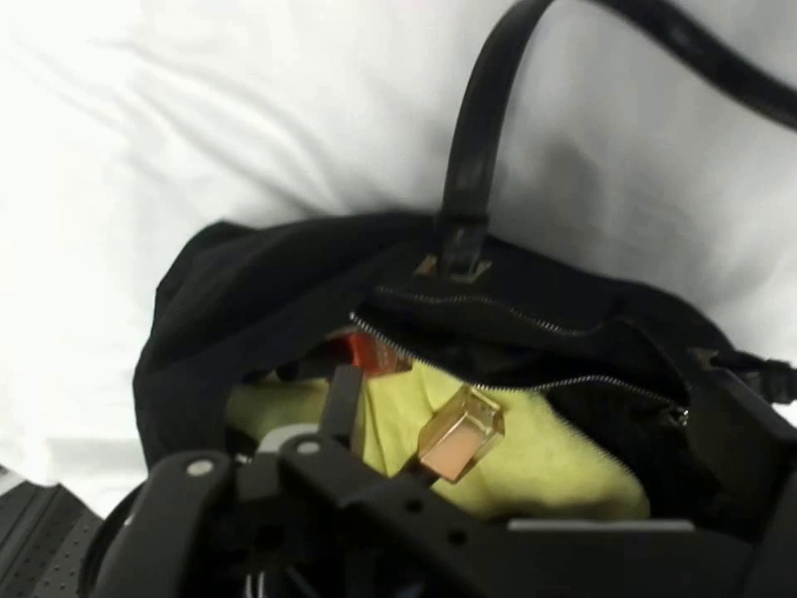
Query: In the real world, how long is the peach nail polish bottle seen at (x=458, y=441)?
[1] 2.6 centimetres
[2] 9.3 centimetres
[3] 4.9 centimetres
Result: [3] 4.9 centimetres
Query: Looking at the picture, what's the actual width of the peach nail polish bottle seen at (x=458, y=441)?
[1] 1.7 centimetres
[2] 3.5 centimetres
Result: [2] 3.5 centimetres
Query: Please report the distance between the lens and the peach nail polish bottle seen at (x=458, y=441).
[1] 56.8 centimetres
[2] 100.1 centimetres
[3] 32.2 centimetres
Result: [3] 32.2 centimetres
